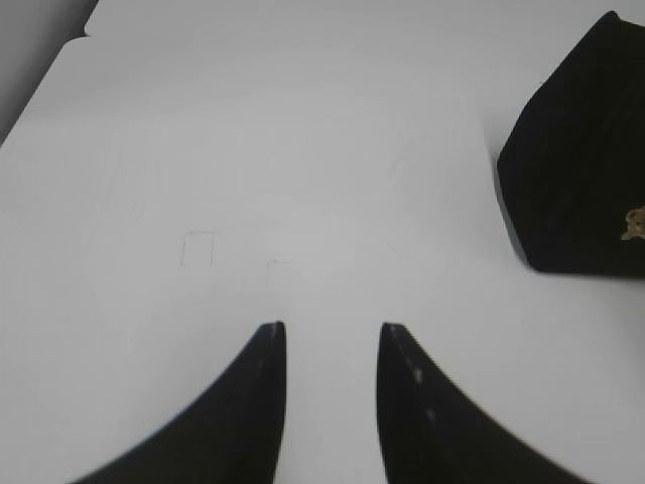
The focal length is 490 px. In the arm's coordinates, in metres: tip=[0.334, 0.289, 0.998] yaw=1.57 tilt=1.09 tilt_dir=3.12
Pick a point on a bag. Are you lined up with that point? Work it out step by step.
Bag: at (579, 171)
Going straight down, the gripper lands: below the image
Gap right in the image ≈ 0.181 m
Gap up in the image ≈ 0.208 m
Image right, in the arm's axes = (cos(yaw), sin(yaw)) = (cos(1.57), sin(1.57)) = (0.001, 1.000)
Image up, in the arm's axes = (-sin(yaw), cos(yaw)) = (-1.000, 0.001)
Move = gap right × image right + gap up × image up = 0.181 × (0.001, 1.000) + 0.208 × (-1.000, 0.001) = (-0.208, 0.181) m
New position = tip + move = (0.334, 0.289) + (-0.208, 0.181) = (0.126, 0.470) m
Distance to move = √((-0.208)² + 0.181²) = 0.276 m
Lined up (within 0.02 m)? 0.276 ≥ 0.02, so no
